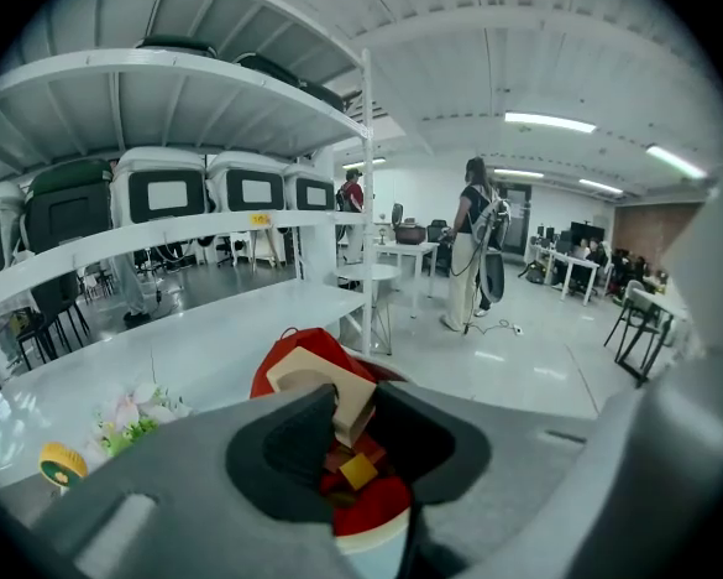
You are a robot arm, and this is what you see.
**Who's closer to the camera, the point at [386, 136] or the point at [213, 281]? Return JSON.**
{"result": "point at [213, 281]"}

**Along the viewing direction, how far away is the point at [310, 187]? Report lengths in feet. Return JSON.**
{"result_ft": 2.5}

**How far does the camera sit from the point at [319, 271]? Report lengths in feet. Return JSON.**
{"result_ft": 4.3}

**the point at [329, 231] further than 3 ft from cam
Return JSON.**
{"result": true}

